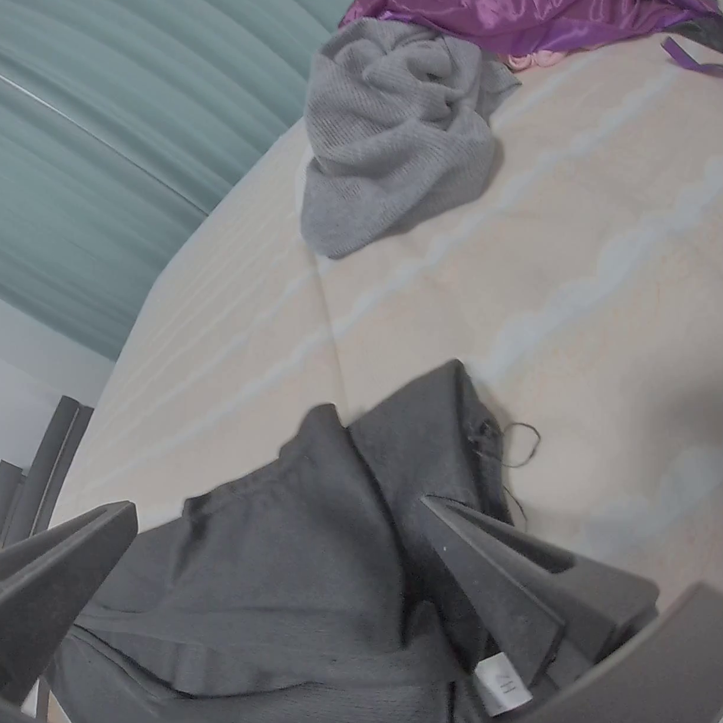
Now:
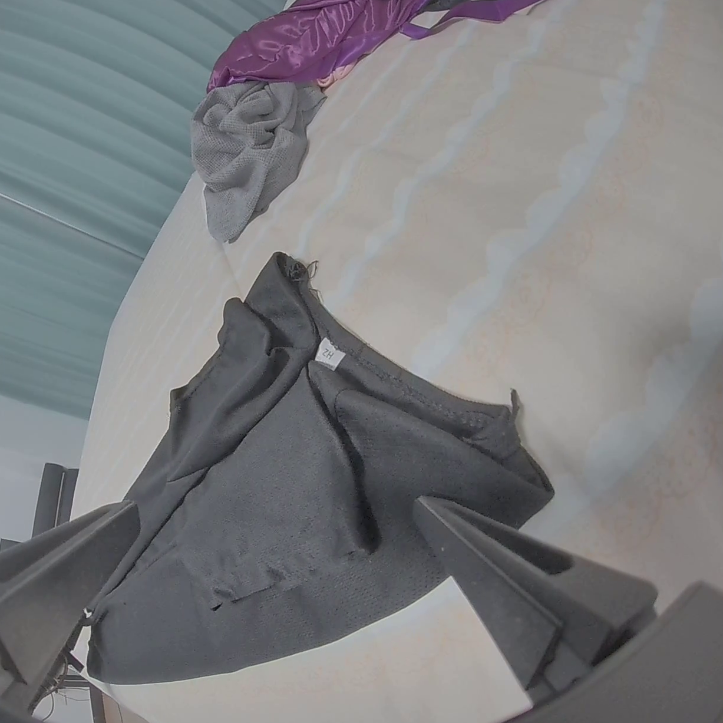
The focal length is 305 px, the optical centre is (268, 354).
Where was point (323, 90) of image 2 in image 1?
[514, 72]
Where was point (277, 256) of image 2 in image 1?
[454, 379]
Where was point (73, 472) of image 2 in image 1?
[88, 411]
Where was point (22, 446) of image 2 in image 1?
[44, 374]
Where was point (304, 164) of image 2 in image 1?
[500, 179]
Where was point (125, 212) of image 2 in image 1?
[196, 161]
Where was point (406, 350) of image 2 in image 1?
out of view
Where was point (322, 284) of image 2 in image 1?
[542, 507]
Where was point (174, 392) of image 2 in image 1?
[198, 503]
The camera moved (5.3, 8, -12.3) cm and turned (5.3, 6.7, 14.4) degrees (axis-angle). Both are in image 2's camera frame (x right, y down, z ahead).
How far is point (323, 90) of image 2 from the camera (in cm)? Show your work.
Same point in image 1: (514, 72)
Lens distortion: too large to triangulate
Depth ≈ 32.7 cm
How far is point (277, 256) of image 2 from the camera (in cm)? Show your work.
Same point in image 1: (454, 379)
Lens distortion: too large to triangulate
Depth ≈ 23.3 cm
